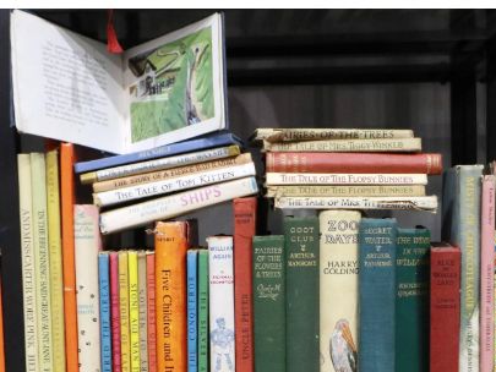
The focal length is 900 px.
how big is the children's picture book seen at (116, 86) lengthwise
198 mm
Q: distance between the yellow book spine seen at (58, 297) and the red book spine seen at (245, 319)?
169 mm
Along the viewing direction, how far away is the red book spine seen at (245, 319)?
805 mm
